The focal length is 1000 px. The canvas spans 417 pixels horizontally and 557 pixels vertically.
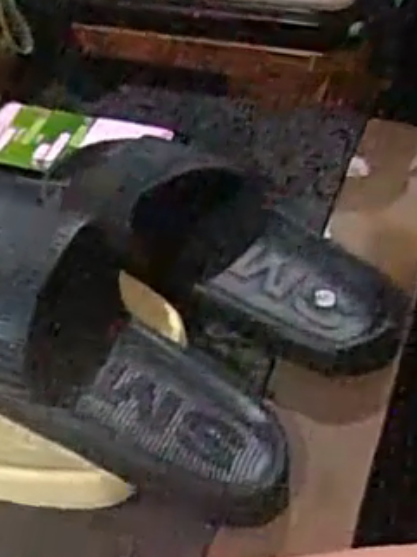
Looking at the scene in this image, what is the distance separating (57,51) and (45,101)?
4.7 cm

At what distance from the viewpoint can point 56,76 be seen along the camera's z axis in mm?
847

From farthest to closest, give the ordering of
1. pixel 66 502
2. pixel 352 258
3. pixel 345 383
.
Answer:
pixel 352 258 → pixel 345 383 → pixel 66 502

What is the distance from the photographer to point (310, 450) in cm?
59.8

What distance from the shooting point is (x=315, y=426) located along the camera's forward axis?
601mm

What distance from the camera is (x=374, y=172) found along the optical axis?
2.399 feet

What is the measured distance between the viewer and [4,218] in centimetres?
58.3

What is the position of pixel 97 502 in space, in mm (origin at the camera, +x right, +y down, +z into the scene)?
(-58, 115, 540)

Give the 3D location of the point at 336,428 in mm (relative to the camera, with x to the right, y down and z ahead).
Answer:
(75, 86, 600)

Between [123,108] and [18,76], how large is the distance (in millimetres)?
94

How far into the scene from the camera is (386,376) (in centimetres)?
61.0

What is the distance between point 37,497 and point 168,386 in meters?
0.09

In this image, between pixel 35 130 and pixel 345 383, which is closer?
pixel 345 383

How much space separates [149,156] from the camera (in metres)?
0.75

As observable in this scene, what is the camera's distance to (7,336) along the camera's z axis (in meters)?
0.53

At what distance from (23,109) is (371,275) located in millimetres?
321

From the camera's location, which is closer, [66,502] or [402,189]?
[66,502]

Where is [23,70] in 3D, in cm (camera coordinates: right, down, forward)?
(-15.9, -17.8, 84.0)

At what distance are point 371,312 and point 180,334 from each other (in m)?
0.12

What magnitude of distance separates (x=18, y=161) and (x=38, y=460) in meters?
0.32

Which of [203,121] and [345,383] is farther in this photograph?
[203,121]

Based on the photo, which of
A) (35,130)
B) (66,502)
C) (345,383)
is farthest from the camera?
(35,130)

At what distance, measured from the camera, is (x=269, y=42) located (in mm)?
783
